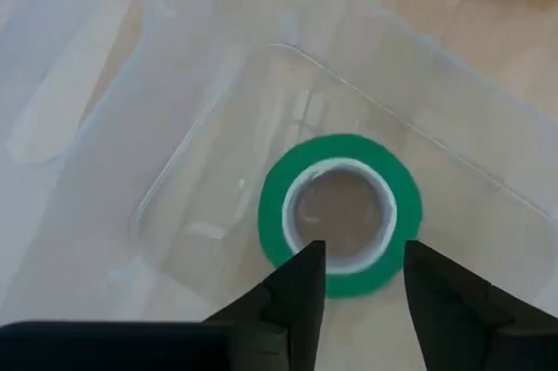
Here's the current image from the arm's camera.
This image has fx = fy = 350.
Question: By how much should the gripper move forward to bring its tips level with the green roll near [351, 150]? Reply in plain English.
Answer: The fingertips would draw level with the green roll near [351, 150] after a forward move of 4.0 centimeters.

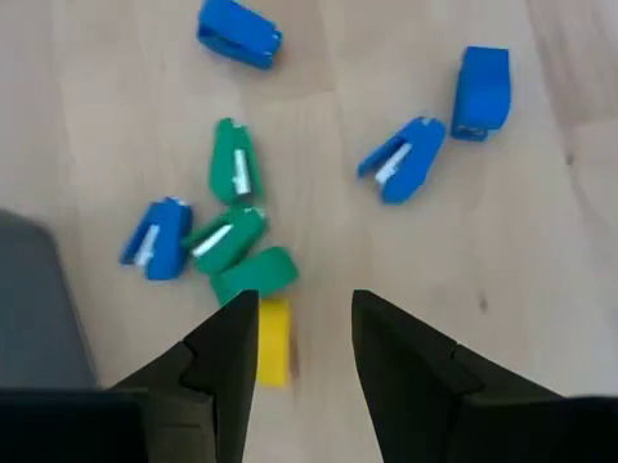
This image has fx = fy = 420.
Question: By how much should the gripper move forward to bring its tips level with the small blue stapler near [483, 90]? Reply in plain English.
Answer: The fingertips would draw level with the small blue stapler near [483, 90] after a forward move of 9.2 centimeters.

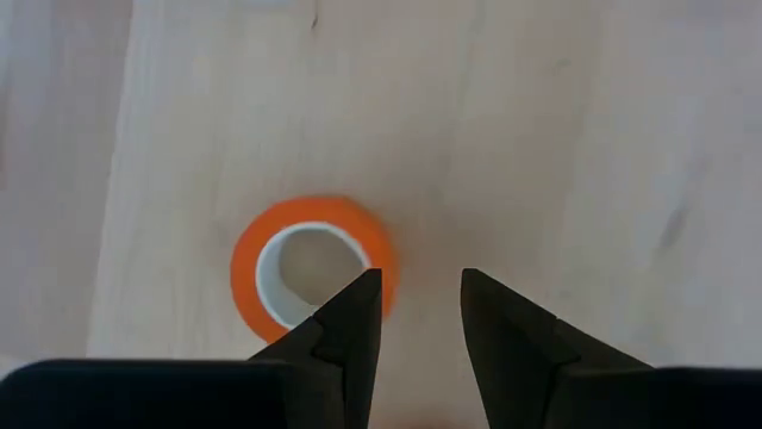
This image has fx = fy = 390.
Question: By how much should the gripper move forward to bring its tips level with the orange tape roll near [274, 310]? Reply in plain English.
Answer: The fingertips would draw level with the orange tape roll near [274, 310] after a forward move of 2.8 centimeters.

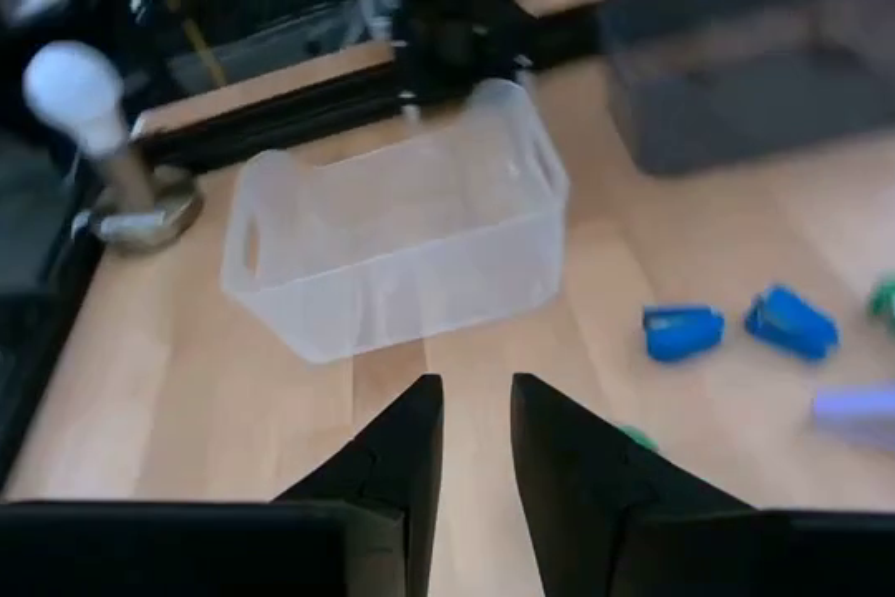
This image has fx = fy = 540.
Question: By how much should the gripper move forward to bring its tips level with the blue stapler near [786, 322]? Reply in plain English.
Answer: The fingertips would draw level with the blue stapler near [786, 322] after a forward move of 14.7 centimeters.

